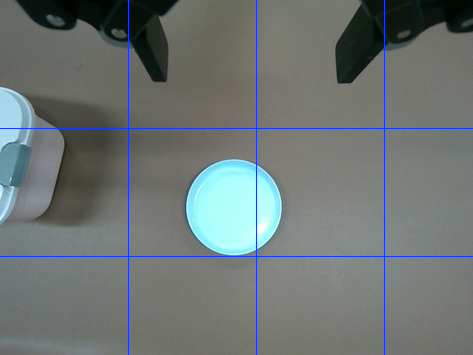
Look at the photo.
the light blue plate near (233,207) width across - 0.189 meters
